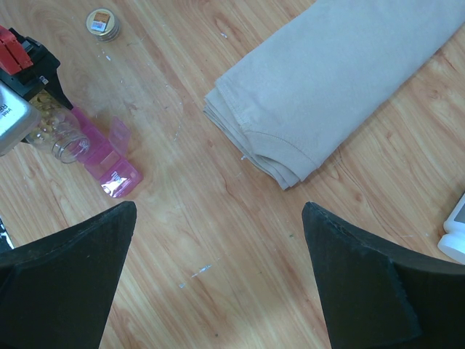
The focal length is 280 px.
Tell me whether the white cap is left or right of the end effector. right
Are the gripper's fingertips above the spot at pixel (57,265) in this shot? yes
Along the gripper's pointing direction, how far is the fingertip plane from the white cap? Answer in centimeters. 4.7
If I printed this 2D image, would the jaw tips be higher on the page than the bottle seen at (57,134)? no
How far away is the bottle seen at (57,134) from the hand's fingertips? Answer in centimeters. 22.4
